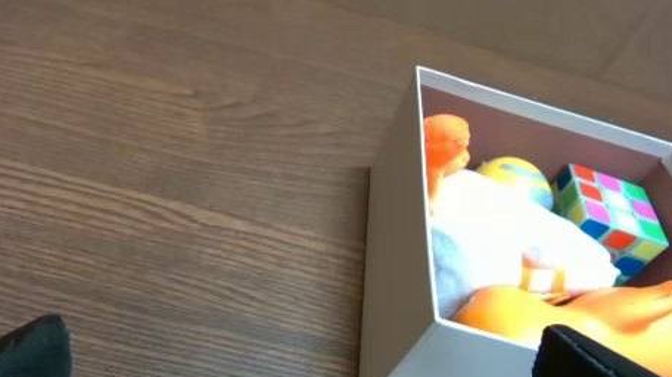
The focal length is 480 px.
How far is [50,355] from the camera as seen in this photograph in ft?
0.283

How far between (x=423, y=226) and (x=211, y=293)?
121mm

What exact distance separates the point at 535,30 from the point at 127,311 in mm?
567

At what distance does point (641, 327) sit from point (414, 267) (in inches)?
4.94

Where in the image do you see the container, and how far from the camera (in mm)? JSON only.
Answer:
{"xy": [395, 274], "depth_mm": 240}

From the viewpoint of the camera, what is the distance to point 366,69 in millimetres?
487

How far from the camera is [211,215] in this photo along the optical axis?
0.970ft

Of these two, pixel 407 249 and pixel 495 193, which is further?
pixel 495 193

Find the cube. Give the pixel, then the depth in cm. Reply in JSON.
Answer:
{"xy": [612, 212], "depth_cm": 32.3}

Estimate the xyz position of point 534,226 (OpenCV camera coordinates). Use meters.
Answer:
(0.112, 0.021, 0.280)

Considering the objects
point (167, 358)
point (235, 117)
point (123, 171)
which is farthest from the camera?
point (235, 117)

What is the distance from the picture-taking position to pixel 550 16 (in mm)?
589

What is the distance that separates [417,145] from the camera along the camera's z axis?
0.264 meters

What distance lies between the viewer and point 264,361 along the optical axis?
9.52 inches

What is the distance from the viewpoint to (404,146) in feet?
0.961

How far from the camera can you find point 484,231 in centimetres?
26.8

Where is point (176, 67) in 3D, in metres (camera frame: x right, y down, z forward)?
(-0.137, -0.104, 0.398)

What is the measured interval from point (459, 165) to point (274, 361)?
0.148 m

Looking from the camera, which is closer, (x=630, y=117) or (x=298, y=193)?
(x=298, y=193)
